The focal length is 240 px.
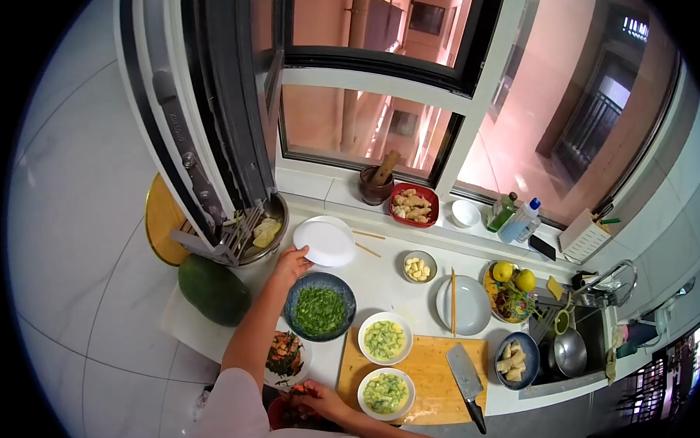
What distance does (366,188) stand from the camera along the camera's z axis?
2.521ft

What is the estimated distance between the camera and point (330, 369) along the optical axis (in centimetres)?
53.7

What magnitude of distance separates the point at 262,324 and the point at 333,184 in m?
0.567

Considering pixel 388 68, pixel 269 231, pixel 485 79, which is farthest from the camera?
pixel 269 231

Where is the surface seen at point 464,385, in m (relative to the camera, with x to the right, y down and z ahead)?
(0.323, 0.480, 0.491)

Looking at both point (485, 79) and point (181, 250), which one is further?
point (181, 250)

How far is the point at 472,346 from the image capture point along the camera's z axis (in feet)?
1.895

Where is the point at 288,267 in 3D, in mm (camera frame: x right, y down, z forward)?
(-153, 119, 561)

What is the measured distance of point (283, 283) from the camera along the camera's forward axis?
52.4 cm

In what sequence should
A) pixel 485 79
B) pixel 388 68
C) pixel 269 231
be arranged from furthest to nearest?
pixel 269 231 → pixel 388 68 → pixel 485 79

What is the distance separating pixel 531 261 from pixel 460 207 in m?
0.399

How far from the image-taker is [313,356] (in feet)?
1.767

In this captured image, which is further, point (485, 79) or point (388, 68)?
point (388, 68)

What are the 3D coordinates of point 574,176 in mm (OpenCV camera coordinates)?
(1648, -355, 1120)

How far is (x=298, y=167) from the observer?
891mm

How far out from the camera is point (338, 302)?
0.636 meters

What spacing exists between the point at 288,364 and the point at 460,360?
50.0 centimetres

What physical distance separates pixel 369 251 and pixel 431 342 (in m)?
0.362

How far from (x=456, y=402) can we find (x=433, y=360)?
15.7 centimetres

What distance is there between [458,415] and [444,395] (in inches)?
3.43

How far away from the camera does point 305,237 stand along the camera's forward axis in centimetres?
67.0

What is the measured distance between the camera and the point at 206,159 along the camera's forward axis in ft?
0.488
